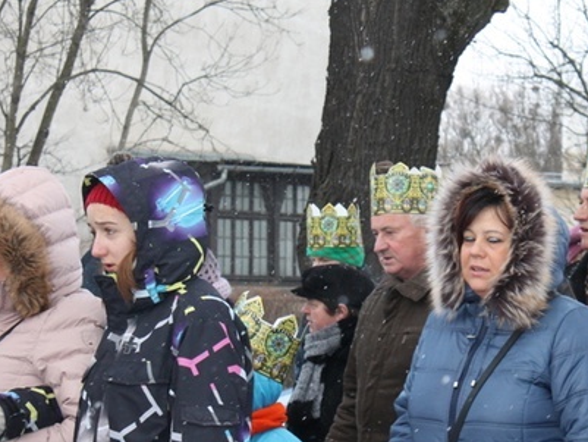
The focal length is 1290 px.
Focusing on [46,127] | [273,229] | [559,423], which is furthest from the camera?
[273,229]

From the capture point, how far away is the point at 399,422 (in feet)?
13.4

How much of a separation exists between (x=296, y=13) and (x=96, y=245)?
1973cm

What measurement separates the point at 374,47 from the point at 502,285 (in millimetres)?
4508

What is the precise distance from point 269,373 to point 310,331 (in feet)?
2.50

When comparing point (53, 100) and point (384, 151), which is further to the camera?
point (53, 100)

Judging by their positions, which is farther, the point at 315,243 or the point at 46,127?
the point at 46,127

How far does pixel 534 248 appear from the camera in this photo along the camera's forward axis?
391 centimetres

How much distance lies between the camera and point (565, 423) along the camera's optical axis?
3675 millimetres

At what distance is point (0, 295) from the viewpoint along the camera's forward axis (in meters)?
4.30

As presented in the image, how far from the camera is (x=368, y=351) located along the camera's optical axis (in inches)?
210

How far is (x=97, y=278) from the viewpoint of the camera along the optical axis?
12.5 ft

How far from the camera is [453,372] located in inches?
152

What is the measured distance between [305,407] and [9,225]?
90.4 inches

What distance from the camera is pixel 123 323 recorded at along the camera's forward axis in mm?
3722

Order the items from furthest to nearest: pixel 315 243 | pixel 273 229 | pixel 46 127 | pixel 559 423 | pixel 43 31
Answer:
pixel 273 229 > pixel 43 31 > pixel 46 127 > pixel 315 243 > pixel 559 423

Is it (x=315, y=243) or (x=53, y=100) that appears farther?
(x=53, y=100)

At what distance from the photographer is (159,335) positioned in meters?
3.58

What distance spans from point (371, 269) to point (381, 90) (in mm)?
1145

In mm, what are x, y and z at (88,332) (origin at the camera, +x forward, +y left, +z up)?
(4272, 674, -368)

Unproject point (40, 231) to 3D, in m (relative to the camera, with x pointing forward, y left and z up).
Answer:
(4.37, 0.85, -0.04)

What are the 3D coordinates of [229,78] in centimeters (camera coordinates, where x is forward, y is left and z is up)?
(2277, 112, 249)

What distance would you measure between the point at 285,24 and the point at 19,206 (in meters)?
19.0
